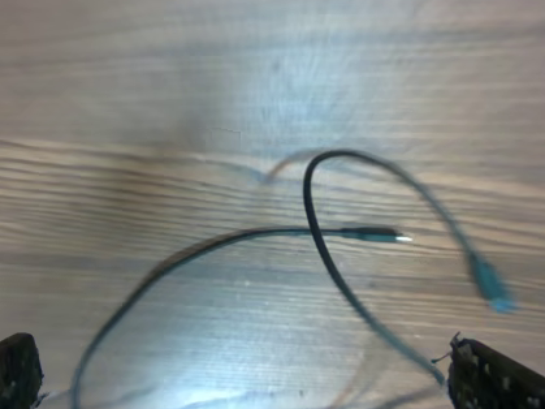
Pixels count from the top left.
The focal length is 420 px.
(1) What is the depth value of the surface at [375, 183] (millimetres)?
Solution: That's 282 millimetres.
(2) is the surface at [212, 180] further away than 160 millimetres from cam
Solution: yes
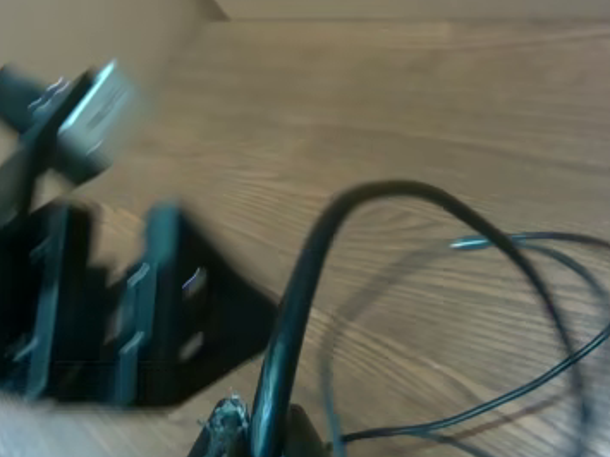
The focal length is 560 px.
(3) What is the depth value of the surface at [447, 76] (millimetres)?
Solution: That's 624 millimetres.
(4) is the surface at [346, 315] further away than 300 millimetres from cam
Solution: yes
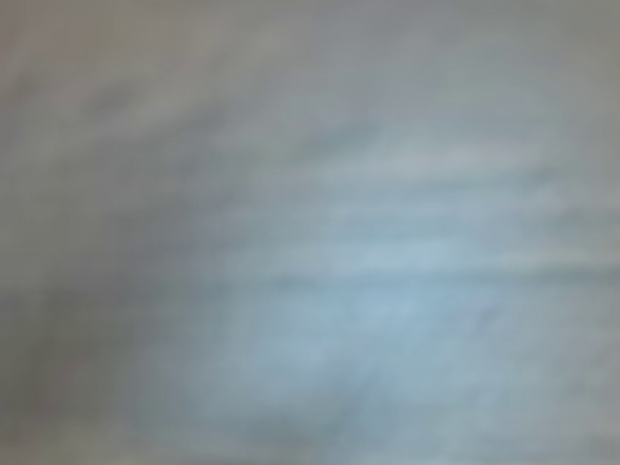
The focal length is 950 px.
(5) What is the depth value of the surface at [188, 244] (millimetres)?
Solution: That's 349 millimetres.
(6) is the surface at [51, 150] further away than 440 millimetres from cam
Solution: no
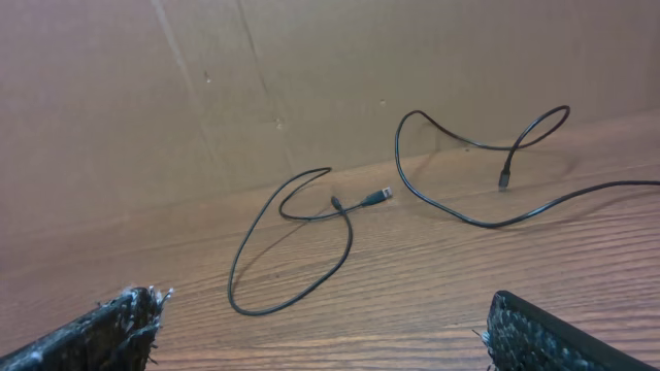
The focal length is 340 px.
(7) What is the depth value of the surface at [289, 329] (millimetres)?
Solution: That's 330 millimetres.
(8) is the surface at [272, 323] further away than 800 millimetres from cam
Solution: no
